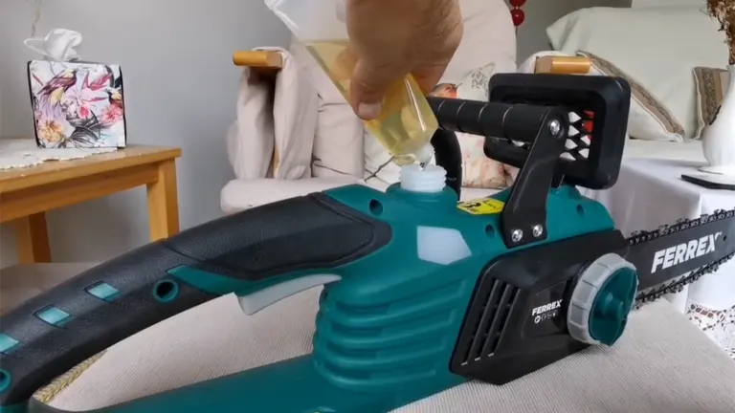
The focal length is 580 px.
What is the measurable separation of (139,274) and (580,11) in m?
2.06

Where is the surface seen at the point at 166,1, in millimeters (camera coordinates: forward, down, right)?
(1649, -588, -577)

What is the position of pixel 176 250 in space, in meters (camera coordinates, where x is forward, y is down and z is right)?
(0.38, 0.03, -0.12)

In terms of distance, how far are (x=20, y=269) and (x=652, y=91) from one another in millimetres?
1851

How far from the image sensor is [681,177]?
969mm

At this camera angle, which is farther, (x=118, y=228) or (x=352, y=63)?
(x=118, y=228)

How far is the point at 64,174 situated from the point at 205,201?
910 millimetres

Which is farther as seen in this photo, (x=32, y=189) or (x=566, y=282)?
(x=32, y=189)

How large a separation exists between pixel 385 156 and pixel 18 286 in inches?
34.5

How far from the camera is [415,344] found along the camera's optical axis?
46 centimetres

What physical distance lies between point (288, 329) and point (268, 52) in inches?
31.0

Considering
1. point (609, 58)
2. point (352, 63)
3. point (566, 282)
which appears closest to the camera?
point (352, 63)

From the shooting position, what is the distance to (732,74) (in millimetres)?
1002

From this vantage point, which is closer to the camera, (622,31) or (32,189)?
(32,189)

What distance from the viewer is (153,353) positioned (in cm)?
52

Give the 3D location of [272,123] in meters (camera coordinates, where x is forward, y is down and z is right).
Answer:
(1.31, -0.19, -0.22)

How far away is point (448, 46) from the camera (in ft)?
1.30

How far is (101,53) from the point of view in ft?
4.96

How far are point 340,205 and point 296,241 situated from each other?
48mm

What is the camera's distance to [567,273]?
521mm

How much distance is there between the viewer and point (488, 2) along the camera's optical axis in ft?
5.71

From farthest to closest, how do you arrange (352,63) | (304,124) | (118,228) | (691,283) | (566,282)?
1. (118,228)
2. (304,124)
3. (691,283)
4. (566,282)
5. (352,63)

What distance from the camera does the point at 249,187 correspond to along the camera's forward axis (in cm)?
119
